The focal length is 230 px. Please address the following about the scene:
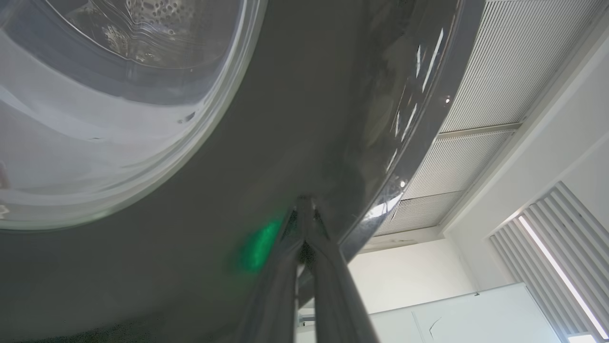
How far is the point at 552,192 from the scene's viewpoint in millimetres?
1806

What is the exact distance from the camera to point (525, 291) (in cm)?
134.0

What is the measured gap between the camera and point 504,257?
87.38 inches

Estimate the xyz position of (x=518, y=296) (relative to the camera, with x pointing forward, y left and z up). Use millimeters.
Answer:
(1334, -1302, -787)

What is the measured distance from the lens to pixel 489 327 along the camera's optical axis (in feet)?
4.095

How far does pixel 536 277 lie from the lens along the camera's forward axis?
1.913 metres

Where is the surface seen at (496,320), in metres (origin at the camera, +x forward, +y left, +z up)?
(1.266, -1.106, -0.887)

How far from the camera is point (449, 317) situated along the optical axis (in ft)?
4.278

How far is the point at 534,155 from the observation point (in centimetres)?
186.5

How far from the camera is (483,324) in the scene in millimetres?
1261

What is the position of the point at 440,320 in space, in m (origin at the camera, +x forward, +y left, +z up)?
(1.300, -0.790, -0.888)

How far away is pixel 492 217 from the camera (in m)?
2.319
